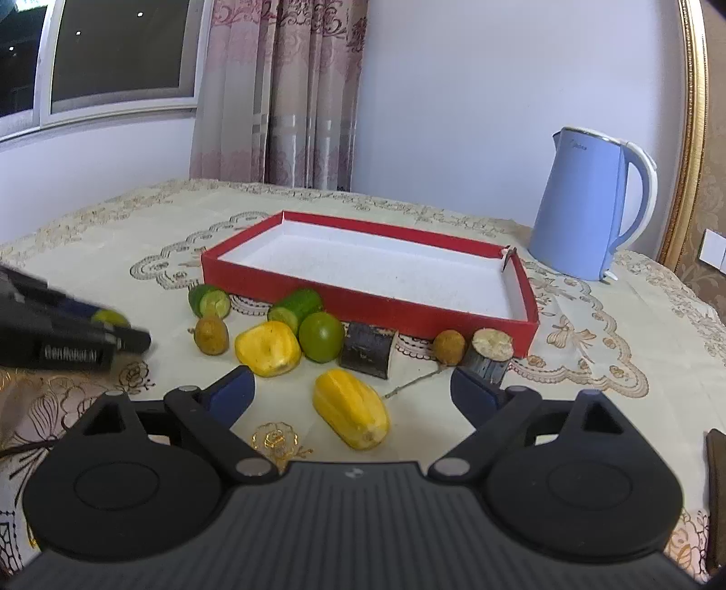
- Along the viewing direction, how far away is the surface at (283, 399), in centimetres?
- 20.8 cm
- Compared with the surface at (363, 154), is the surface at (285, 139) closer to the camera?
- yes
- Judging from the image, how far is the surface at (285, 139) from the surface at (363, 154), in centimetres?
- 49.2 cm
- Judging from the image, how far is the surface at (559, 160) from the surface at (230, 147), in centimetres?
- 92.6 cm
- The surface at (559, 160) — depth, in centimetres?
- 44.4 cm
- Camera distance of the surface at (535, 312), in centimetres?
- 26.7 cm
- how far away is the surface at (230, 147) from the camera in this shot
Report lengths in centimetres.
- 96.7 cm
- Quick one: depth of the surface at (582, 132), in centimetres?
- 38.5 cm
